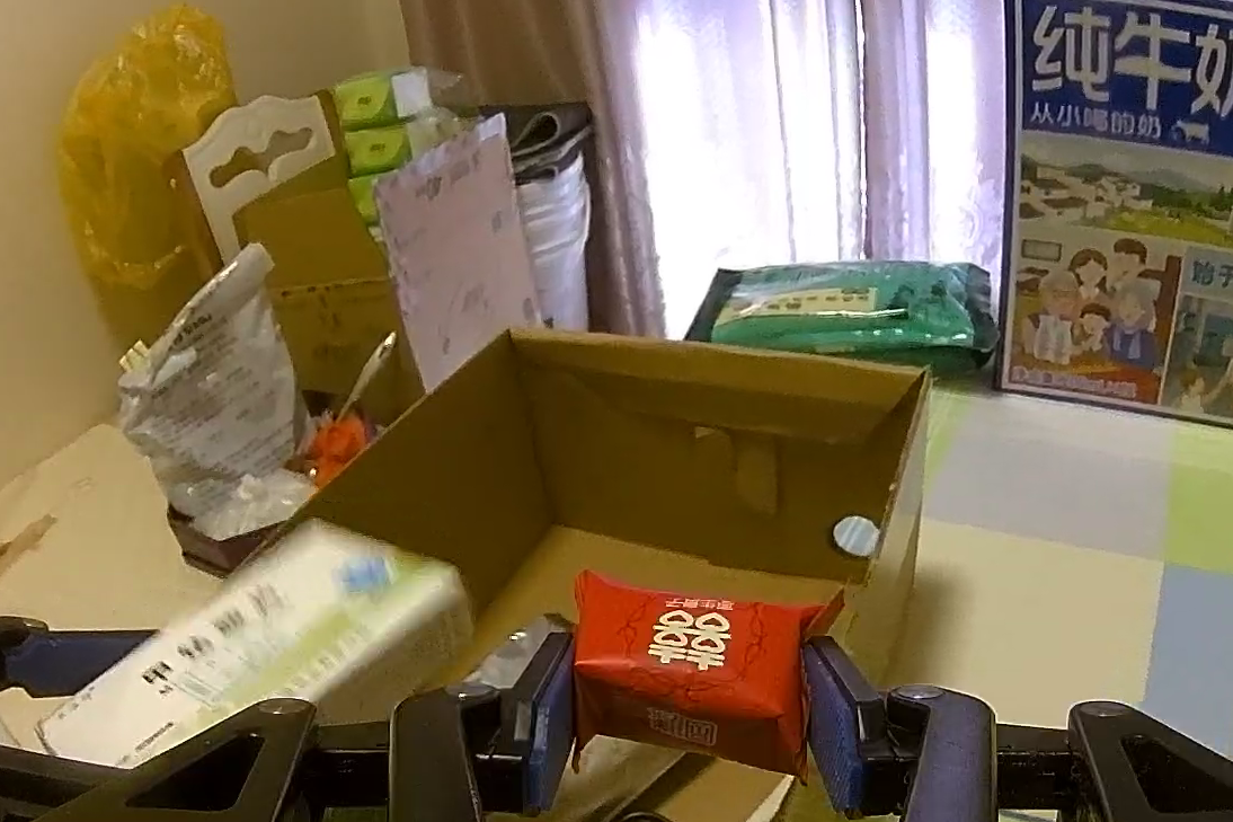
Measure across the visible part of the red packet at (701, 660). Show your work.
Physical span: about 2.7 cm
Endpoints: (693, 750), (707, 595)
Span in the image = sqrt((707 - 693)^2 + (750 - 595)^2) = 156 px
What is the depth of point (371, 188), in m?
1.043
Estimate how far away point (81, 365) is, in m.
1.282
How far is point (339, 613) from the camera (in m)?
0.209
